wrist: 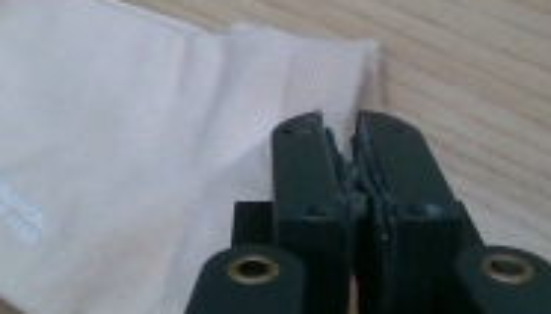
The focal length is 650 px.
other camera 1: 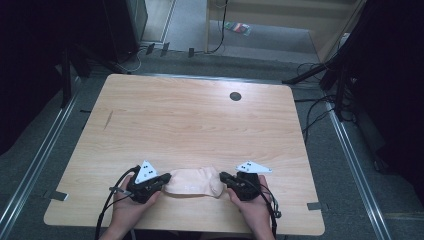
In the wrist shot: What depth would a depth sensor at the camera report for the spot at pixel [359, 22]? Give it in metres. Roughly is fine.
About 0.17 meters.
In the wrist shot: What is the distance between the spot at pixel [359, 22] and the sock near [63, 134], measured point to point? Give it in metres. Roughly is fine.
About 0.08 meters.
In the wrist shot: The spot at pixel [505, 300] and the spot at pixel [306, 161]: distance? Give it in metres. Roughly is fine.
About 0.03 meters.
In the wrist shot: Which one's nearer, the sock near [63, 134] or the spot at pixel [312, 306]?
The spot at pixel [312, 306].
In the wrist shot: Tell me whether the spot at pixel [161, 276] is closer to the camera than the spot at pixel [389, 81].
Yes.
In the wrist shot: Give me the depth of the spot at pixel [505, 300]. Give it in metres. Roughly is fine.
About 0.07 meters.
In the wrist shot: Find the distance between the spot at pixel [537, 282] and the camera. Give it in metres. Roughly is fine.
About 0.07 meters.
